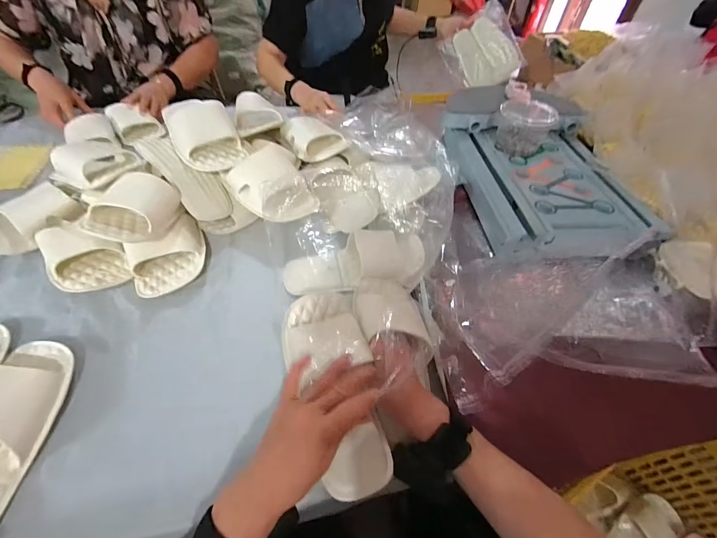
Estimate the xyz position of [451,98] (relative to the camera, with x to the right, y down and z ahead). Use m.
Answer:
(0.240, -0.438, 0.862)

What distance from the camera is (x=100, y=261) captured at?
0.55 m

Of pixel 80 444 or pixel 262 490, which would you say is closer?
pixel 262 490

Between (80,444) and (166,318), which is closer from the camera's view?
(80,444)

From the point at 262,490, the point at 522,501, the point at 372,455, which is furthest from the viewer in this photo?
the point at 372,455

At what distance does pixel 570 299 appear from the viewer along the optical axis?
47.7 cm

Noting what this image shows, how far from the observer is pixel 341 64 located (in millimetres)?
1290

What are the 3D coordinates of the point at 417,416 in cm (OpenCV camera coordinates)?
(6.3, 15.5, 35.4)

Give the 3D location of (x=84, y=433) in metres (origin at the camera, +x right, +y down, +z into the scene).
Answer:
(-0.326, 0.196, 0.398)

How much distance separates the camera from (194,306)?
0.52m

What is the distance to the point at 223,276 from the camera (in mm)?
560

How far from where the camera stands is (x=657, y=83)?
866mm

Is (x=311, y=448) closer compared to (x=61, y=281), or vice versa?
(x=311, y=448)

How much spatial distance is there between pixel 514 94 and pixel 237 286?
31.19 inches

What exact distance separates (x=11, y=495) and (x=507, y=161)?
90.9 centimetres

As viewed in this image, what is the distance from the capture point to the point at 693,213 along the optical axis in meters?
0.60

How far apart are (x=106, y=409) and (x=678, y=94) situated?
128.0 cm

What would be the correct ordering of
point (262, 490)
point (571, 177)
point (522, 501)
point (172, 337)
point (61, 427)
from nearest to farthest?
point (262, 490), point (522, 501), point (61, 427), point (172, 337), point (571, 177)

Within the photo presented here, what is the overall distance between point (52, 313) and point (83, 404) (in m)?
0.17

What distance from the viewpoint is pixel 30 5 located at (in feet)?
2.95

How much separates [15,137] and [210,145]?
600mm

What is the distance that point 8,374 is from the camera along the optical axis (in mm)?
381

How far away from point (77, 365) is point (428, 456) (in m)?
0.46
